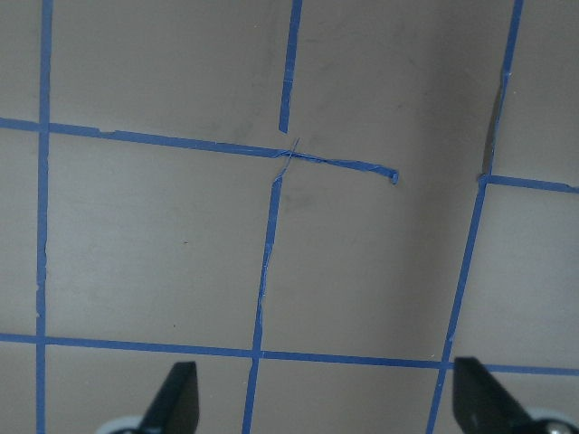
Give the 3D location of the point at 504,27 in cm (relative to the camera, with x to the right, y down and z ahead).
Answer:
(23.1, -20.6, 45.1)

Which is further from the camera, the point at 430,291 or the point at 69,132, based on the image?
the point at 430,291

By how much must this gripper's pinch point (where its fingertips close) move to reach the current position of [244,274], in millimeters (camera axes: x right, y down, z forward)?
(-65, 6, 320)

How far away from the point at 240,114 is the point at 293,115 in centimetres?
5.7

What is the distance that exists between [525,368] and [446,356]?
0.111 meters

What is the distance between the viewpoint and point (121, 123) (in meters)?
0.436

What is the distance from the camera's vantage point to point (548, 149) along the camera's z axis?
483 mm

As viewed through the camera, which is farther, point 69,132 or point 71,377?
point 71,377

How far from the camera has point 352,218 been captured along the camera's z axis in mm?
479

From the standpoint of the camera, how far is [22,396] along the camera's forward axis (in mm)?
486

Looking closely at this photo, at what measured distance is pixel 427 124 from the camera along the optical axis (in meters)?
0.465

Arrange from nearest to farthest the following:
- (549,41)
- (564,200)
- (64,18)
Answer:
1. (64,18)
2. (549,41)
3. (564,200)

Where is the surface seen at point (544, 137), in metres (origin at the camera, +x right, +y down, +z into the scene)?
(0.291, -0.093, 0.480)

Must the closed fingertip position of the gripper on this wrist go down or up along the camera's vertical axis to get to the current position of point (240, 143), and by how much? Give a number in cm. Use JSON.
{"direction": "up", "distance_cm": 13.9}

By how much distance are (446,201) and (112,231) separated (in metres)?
0.376

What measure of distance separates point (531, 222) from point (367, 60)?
0.275 m

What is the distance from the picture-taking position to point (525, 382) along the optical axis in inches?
21.45

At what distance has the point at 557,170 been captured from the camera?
490mm

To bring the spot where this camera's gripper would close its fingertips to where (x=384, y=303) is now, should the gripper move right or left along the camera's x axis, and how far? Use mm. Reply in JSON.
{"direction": "right", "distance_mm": 100}

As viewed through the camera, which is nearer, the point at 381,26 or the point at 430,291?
the point at 381,26

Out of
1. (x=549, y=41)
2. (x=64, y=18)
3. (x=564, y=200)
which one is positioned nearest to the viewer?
(x=64, y=18)

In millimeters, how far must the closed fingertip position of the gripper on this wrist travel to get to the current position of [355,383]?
397

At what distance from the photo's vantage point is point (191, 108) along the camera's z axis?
1.440ft

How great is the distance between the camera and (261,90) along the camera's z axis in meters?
0.442

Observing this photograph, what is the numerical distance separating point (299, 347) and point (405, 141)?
0.271 meters

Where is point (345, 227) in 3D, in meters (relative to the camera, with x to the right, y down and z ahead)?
(0.062, 0.010, 0.480)

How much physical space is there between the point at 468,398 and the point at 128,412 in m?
0.480
